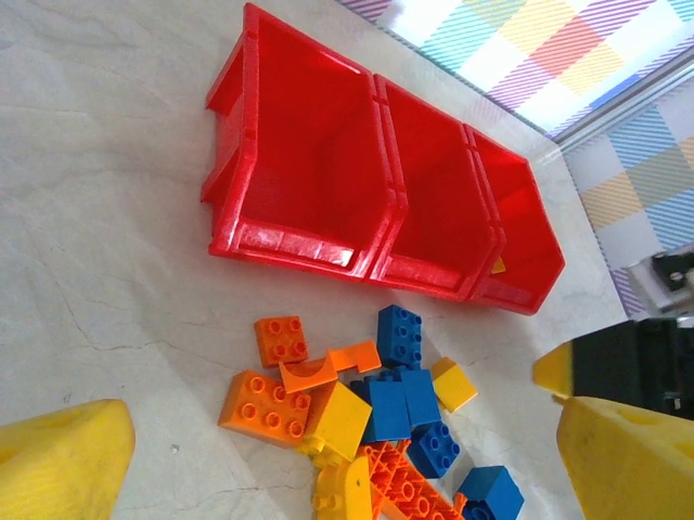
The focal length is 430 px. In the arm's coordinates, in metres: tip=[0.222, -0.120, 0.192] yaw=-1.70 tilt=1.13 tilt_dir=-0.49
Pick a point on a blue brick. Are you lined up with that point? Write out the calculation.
Blue brick: at (398, 341)
Where the gripper would land if lowered straight down: (132, 480)
Offset right in the picture ≈ 0.172 m
Offset up in the picture ≈ 0.104 m
Picture right, in the arm's axes = (cos(yaw), sin(yaw)) = (cos(-1.70), sin(-1.70)) = (-0.129, -0.992)
Picture up, in the arm's axes = (-sin(yaw), cos(yaw)) = (0.992, -0.129)
Move = offset right × picture right + offset up × picture up = 0.172 × (-0.129, -0.992) + 0.104 × (0.992, -0.129) = (0.081, -0.184) m
Target = tip + move = (0.222, -0.120) + (0.081, -0.184) = (0.303, -0.304) m
Distance to move = √(0.081² + (-0.184)²) = 0.201 m
Lined up (within 0.02 m)? 0.201 ≥ 0.02, so no
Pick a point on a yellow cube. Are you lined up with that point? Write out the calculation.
Yellow cube: at (453, 389)
Where the gripper would land if lowered straight down: (132, 480)
Offset right in the picture ≈ 0.232 m
Offset up in the picture ≈ 0.076 m
Picture right, in the arm's axes = (cos(yaw), sin(yaw)) = (cos(-1.70), sin(-1.70)) = (-0.129, -0.992)
Picture up, in the arm's axes = (-sin(yaw), cos(yaw)) = (0.992, -0.129)
Move = offset right × picture right + offset up × picture up = 0.232 × (-0.129, -0.992) + 0.076 × (0.992, -0.129) = (0.045, -0.240) m
Target = tip + move = (0.222, -0.120) + (0.045, -0.240) = (0.267, -0.360) m
Distance to move = √(0.045² + (-0.240)²) = 0.244 m
Lined up (within 0.02 m)? 0.244 ≥ 0.02, so no
